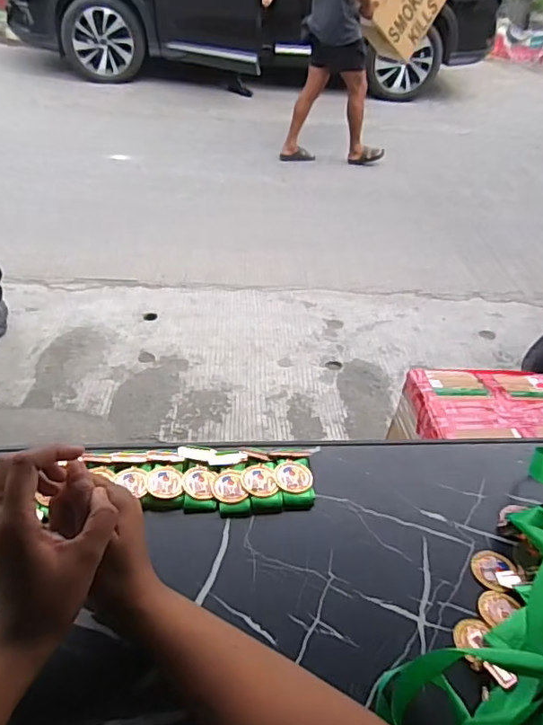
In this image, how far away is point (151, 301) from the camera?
2230 millimetres

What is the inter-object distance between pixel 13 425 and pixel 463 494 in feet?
4.468

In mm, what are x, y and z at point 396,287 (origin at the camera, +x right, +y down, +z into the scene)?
(576, -349, 2510)

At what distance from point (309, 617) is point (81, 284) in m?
2.147

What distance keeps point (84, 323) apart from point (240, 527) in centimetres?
176.9

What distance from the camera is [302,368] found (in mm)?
1943

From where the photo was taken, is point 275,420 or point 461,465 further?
point 275,420

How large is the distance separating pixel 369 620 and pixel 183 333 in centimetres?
171.9

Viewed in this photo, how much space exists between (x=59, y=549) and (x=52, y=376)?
155.8 cm

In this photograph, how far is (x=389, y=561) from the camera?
471mm

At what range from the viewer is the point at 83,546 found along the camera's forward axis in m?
0.363

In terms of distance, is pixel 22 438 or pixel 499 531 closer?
pixel 499 531

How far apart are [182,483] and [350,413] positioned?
1.283 metres

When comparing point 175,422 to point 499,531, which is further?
point 175,422

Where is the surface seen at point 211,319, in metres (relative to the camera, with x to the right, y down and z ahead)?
(-0.247, -0.172, 2.155)

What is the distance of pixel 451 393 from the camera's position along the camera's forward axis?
1.192m

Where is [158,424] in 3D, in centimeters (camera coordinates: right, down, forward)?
(-35.4, 19.4, 164.6)

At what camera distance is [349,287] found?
2.493m

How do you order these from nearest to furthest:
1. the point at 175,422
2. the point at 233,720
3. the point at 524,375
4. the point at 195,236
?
the point at 233,720, the point at 524,375, the point at 175,422, the point at 195,236

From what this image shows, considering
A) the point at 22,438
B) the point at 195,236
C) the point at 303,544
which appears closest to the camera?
the point at 303,544

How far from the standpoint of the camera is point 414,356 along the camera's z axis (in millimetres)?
2106

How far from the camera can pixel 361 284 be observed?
2521mm

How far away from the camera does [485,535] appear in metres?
0.498
